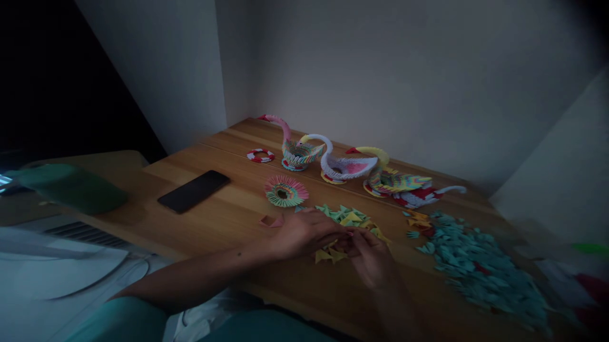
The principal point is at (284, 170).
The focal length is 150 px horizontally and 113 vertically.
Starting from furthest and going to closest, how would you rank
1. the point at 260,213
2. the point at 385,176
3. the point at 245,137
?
the point at 245,137 > the point at 385,176 > the point at 260,213

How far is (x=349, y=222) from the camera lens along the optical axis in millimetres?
367

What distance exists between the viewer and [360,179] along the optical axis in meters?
0.564

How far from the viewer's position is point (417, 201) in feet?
1.572

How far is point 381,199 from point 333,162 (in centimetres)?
23.5

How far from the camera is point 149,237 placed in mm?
305

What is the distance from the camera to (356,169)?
50.0cm

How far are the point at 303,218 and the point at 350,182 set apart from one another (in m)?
0.387

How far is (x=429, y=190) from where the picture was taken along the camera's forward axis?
0.449 meters

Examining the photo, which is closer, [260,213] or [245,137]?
[260,213]

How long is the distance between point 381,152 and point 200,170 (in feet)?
1.741

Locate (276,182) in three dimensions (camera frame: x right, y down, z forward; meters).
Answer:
(-0.022, 0.044, 0.421)

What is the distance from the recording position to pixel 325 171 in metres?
0.484

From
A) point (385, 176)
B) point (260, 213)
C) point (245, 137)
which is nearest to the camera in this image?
point (260, 213)

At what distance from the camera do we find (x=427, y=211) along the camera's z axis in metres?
0.497

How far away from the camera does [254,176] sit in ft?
1.601

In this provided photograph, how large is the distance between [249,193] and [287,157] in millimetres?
190

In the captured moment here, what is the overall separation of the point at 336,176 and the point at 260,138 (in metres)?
0.438

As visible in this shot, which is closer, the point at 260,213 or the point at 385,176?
the point at 260,213

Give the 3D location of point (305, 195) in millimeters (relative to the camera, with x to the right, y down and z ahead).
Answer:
(55, 88, 394)

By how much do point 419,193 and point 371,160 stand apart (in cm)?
20.7

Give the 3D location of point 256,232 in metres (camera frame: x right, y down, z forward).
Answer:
(-0.064, 0.188, 0.337)
